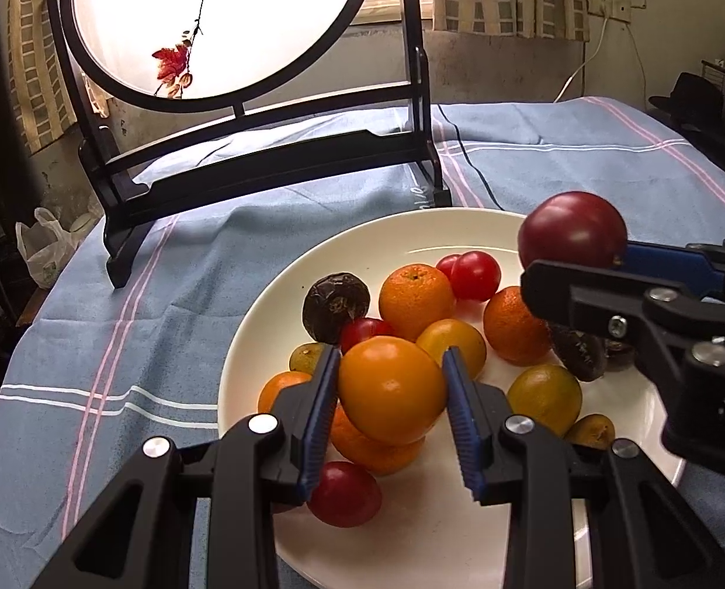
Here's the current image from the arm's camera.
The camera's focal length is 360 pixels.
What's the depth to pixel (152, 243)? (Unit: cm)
35.3 cm
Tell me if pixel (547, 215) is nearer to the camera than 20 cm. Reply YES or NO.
YES
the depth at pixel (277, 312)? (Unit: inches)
8.6 in
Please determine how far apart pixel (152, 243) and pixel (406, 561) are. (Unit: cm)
38.2 cm
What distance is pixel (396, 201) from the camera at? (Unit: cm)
34.0 cm
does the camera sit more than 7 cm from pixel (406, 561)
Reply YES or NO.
YES
